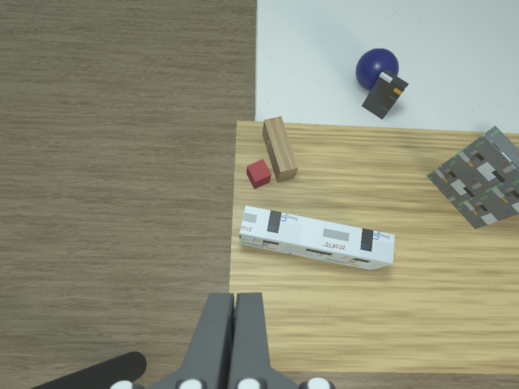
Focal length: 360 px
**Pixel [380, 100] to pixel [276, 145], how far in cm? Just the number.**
15.6

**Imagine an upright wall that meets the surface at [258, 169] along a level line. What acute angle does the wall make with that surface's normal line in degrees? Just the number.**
0

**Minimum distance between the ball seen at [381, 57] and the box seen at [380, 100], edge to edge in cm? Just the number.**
0.5

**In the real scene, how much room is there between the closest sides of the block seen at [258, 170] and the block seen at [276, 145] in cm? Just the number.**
0.9

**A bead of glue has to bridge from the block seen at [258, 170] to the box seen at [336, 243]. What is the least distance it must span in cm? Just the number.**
4.1

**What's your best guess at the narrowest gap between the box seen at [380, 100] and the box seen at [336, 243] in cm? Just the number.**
17.8

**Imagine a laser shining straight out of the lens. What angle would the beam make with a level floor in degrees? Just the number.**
72

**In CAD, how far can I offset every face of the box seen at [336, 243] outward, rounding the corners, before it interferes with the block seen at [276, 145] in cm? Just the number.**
5.6

